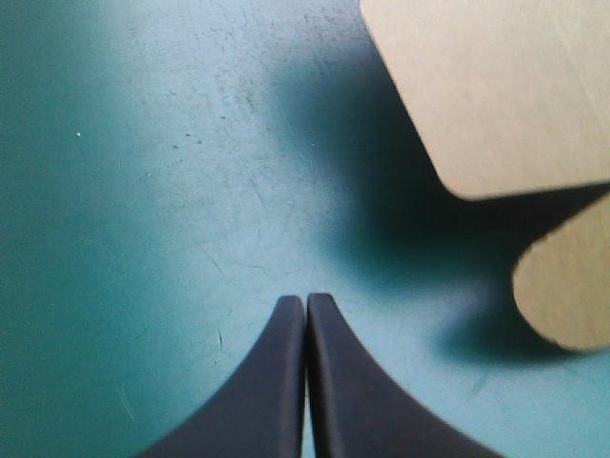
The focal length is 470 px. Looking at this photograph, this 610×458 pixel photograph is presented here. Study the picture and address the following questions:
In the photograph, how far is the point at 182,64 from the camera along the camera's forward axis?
350 millimetres

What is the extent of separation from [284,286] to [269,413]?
7.99 inches

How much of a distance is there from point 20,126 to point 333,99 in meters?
0.21

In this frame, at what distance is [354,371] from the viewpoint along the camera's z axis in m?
0.08

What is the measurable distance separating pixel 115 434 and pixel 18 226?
0.13 m

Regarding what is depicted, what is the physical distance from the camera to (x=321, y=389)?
79 millimetres

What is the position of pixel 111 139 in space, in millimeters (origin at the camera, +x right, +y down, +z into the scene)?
(-122, -43, 306)

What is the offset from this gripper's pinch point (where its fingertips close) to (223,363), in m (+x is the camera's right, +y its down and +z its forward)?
(-0.042, 0.050, 0.125)

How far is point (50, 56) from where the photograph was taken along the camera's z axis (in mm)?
336

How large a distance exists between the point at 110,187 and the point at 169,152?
44 mm

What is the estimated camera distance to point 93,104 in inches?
12.54

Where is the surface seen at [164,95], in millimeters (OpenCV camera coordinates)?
(-96, -77, 333)

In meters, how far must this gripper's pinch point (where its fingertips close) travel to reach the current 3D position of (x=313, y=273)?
0.16

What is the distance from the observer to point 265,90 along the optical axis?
350 millimetres

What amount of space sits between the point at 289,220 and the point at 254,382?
8.54 inches

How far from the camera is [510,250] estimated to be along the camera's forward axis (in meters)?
0.30

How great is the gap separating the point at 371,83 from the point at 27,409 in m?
0.30

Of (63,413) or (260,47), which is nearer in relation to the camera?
(63,413)

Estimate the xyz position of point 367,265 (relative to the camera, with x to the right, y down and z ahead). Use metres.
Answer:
(0.040, 0.036, 0.284)

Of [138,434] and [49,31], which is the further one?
[49,31]

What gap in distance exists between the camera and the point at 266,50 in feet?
1.21

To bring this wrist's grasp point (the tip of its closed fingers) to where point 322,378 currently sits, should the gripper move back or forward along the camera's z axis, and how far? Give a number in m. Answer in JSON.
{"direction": "back", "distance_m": 0.040}

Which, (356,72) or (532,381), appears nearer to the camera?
(532,381)

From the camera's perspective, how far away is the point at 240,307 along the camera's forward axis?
26.2 cm

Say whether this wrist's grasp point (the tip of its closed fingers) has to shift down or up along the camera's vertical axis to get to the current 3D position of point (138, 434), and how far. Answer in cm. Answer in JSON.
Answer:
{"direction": "down", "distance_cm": 7.6}
